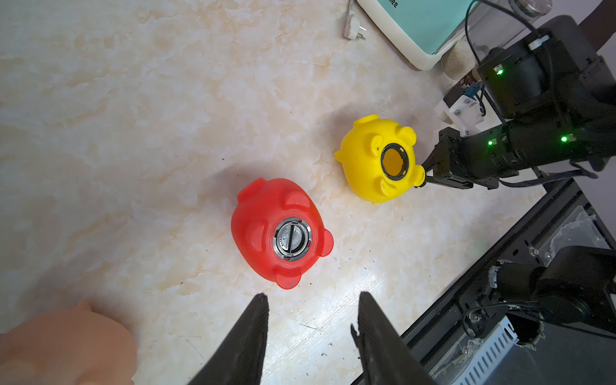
1. If the photo were cut along a vertical line running between the red piggy bank @ (281,235) and the yellow piggy bank @ (375,155), which piece would hold the red piggy bank @ (281,235), the left or right one?
left
2. If you reflected this image in a mirror held along its side edge, would the reflection show the yellow piggy bank @ (375,155) to the right or left of the red piggy bank @ (281,235)?
left
